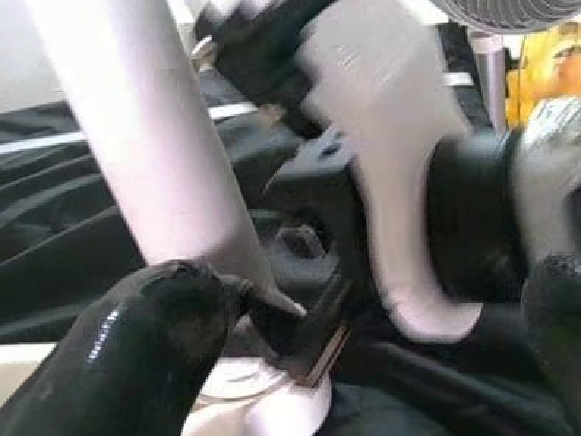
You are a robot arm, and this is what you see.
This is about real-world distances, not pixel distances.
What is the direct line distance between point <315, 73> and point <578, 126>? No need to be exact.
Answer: 6 centimeters
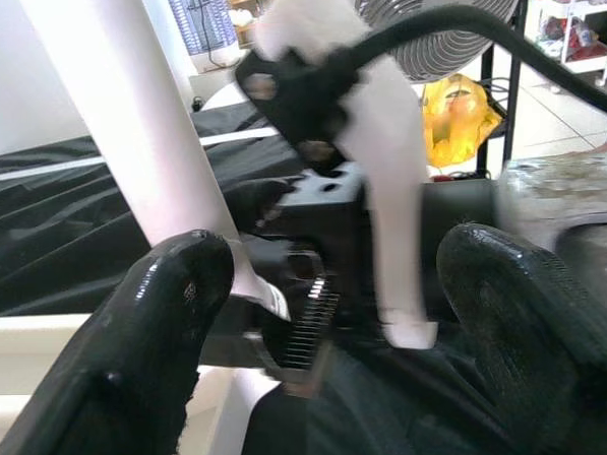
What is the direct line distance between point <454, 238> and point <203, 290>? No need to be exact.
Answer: 6 centimeters
